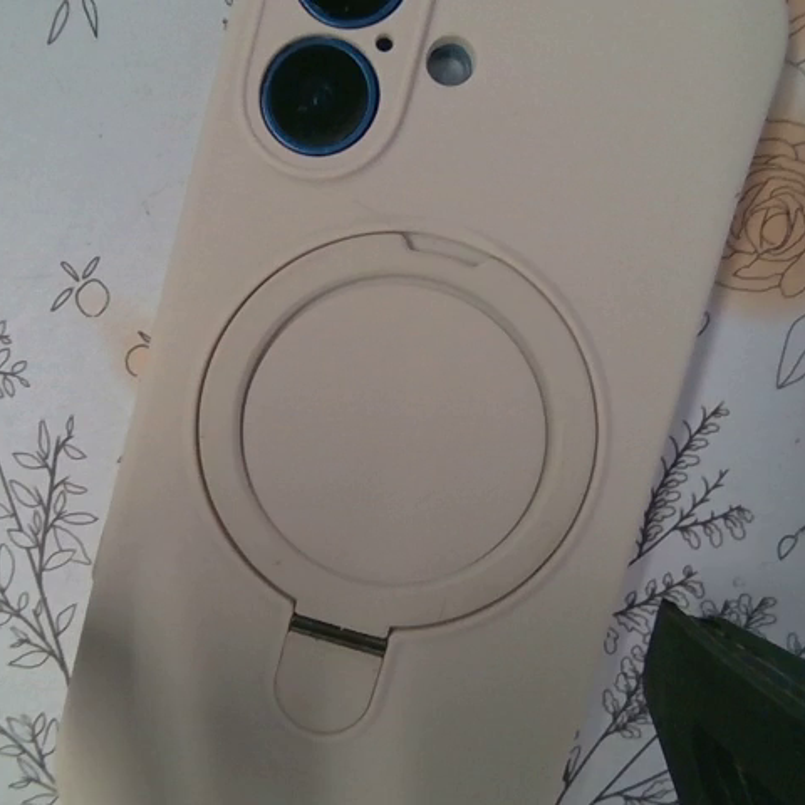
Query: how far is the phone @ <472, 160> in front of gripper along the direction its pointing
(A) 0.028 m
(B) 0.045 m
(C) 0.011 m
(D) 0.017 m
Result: (B) 0.045 m
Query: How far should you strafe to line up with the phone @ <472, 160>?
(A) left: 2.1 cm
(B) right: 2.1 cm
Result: (B) right: 2.1 cm
